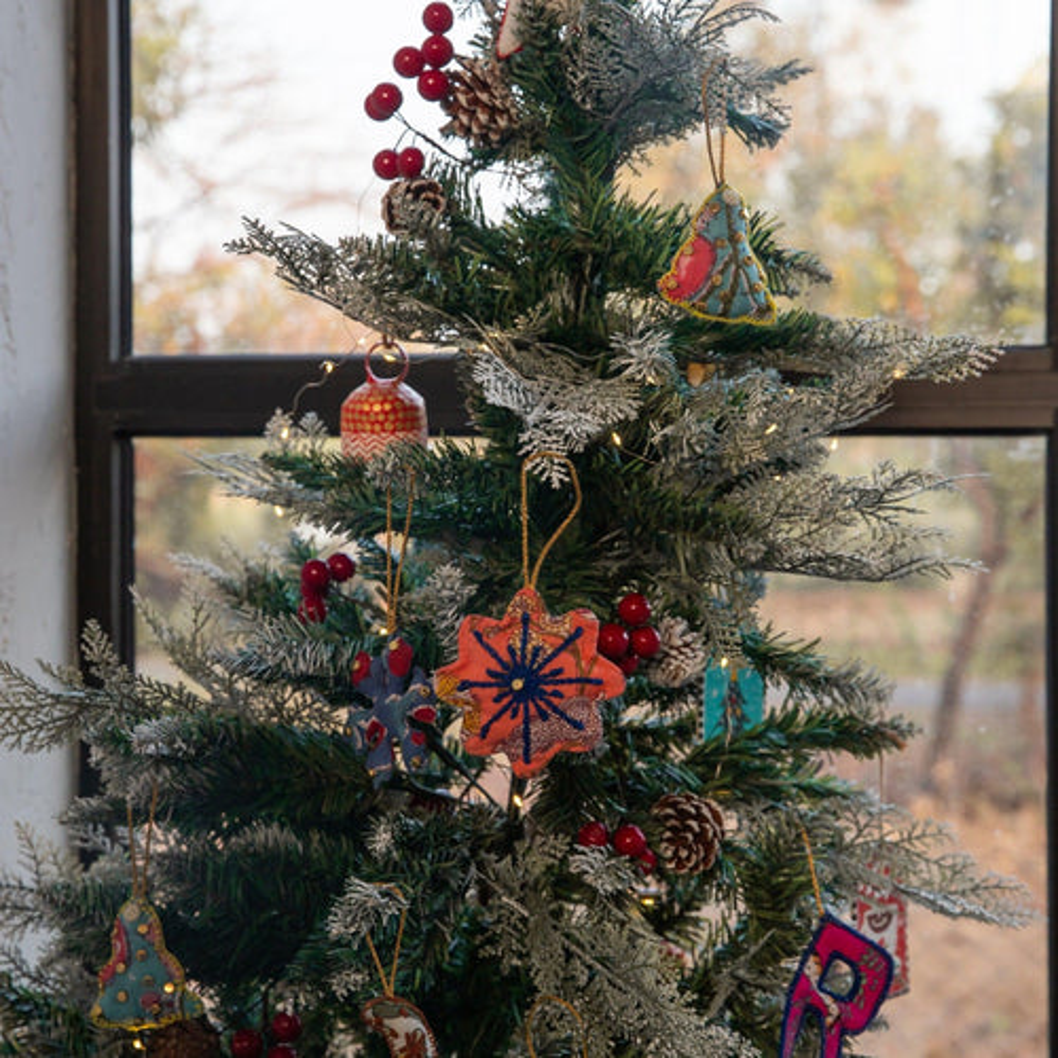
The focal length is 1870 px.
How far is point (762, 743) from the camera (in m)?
1.109
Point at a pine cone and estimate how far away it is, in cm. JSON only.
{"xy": [481, 104], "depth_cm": 104.7}
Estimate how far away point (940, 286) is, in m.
1.404
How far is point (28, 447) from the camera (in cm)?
135.7
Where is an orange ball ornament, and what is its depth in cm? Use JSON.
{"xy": [381, 411], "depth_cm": 109.2}
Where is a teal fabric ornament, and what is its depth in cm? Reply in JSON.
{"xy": [142, 976], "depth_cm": 103.2}
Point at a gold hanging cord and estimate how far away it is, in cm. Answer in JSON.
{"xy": [525, 515], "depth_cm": 99.2}
